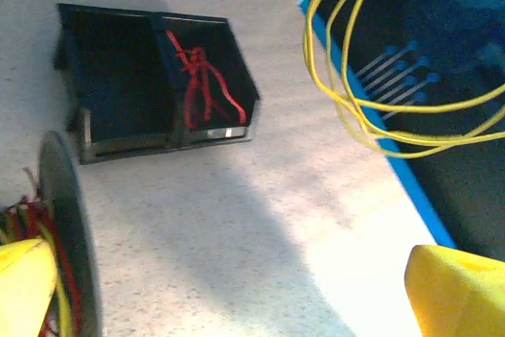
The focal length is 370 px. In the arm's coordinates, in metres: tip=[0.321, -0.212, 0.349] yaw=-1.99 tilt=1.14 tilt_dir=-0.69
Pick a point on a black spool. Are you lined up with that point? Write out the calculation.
Black spool: at (63, 228)
Spot straight below the gripper: (84, 324)
Error right in the picture ≈ -0.023 m
Error up in the picture ≈ 0.057 m
Picture right, in the arm's axes = (cos(yaw), sin(yaw)) = (cos(-1.99), sin(-1.99)) = (-0.407, -0.913)
Picture up, in the arm's axes = (-sin(yaw), cos(yaw)) = (0.913, -0.407)
Move = error right · picture right + error up · picture up = -0.023 · (-0.407, -0.913) + 0.057 · (0.913, -0.407) = (0.061, -0.002) m
Goal = tip + move = (0.321, -0.212) + (0.061, -0.002) = (0.382, -0.214) m
Distance to move = √(0.061² + (-0.002)²) = 0.061 m
Lined up (within 0.02 m)? 0.061 ≥ 0.02, so no
